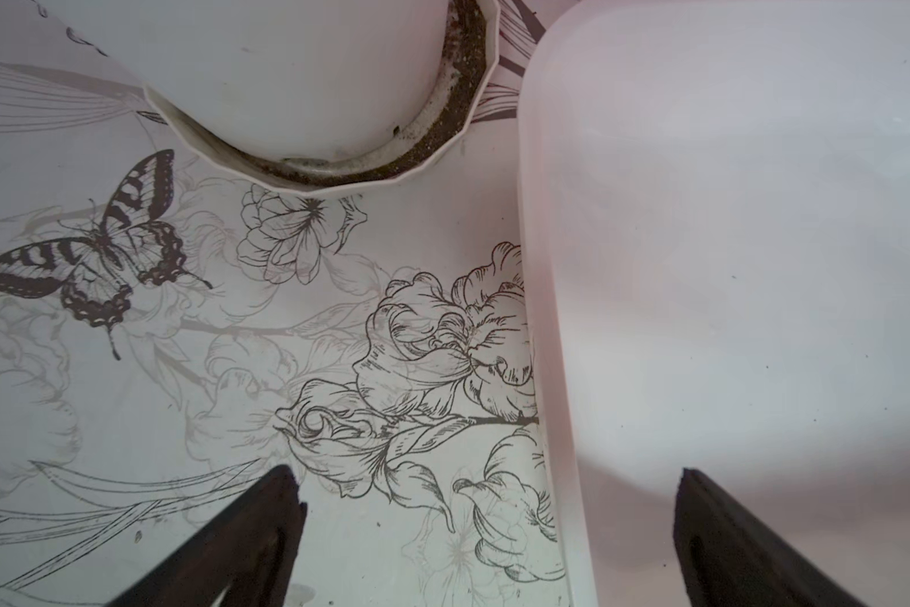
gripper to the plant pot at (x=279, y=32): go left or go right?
Left
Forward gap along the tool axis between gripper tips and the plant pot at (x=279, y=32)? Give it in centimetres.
5.1 centimetres
